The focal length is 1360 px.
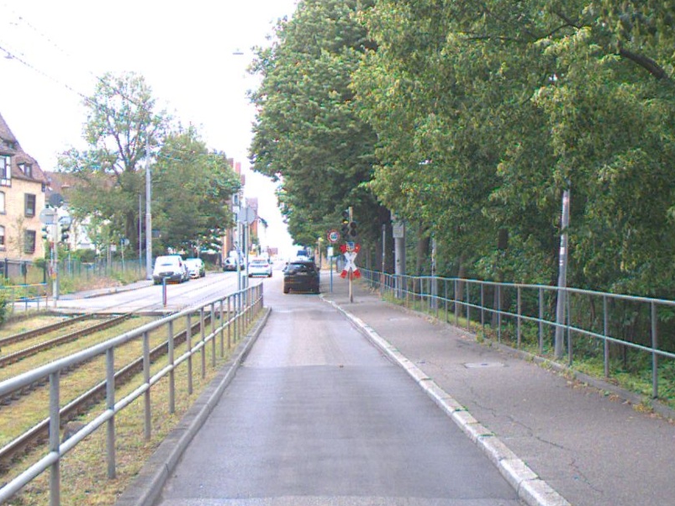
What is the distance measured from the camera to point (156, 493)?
833 centimetres

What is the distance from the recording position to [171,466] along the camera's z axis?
933 centimetres

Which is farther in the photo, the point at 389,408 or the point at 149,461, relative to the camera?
the point at 389,408

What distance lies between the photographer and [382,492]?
9056mm

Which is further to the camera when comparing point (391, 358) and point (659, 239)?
point (391, 358)

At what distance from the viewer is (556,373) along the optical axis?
16.4m

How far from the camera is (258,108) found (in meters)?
65.1

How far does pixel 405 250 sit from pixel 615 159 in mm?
36970

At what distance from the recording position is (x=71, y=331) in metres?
41.5

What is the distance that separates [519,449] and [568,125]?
2.95m

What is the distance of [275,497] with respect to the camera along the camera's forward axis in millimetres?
8773

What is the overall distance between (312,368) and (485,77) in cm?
676

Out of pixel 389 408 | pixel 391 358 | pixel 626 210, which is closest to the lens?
pixel 626 210

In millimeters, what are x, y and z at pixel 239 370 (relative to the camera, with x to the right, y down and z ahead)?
(-1347, 1519, 18553)

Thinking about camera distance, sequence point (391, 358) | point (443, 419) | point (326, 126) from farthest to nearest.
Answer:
point (326, 126)
point (391, 358)
point (443, 419)

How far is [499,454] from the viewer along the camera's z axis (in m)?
10.1

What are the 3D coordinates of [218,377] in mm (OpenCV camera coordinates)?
(-1467, 1469, 16780)

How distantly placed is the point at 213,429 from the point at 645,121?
15.3 feet

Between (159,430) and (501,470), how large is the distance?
10.5 ft

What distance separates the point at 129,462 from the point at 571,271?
464 inches

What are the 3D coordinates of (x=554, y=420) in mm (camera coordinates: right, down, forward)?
(1895, 1394, 11901)

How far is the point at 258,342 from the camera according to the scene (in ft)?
86.4

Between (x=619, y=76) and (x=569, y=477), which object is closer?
(x=569, y=477)
